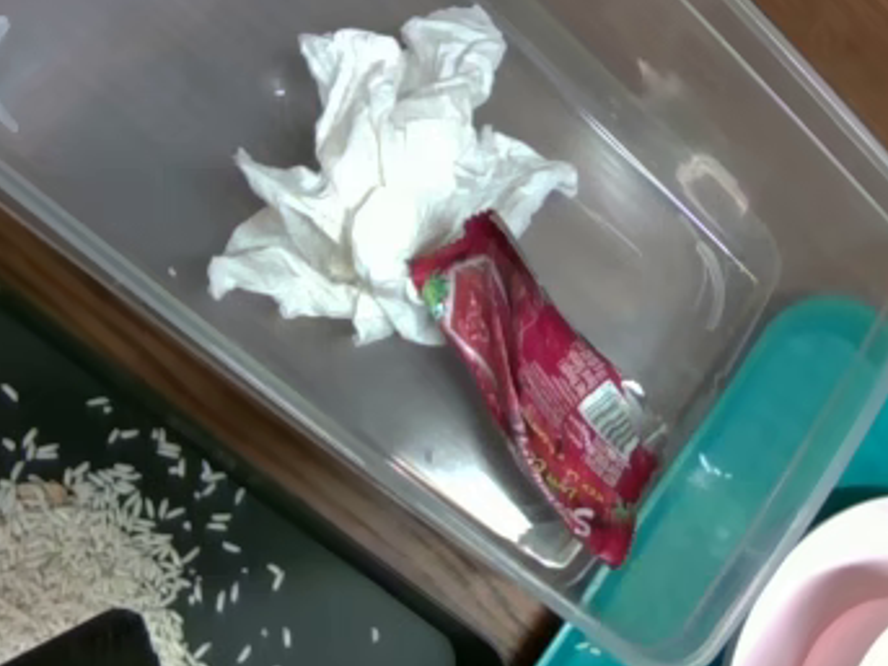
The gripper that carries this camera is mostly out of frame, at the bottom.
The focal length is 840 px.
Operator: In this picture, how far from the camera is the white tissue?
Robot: 27.7 centimeters
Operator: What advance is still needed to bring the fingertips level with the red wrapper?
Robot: 20.7 centimeters
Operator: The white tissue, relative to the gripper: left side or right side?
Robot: left
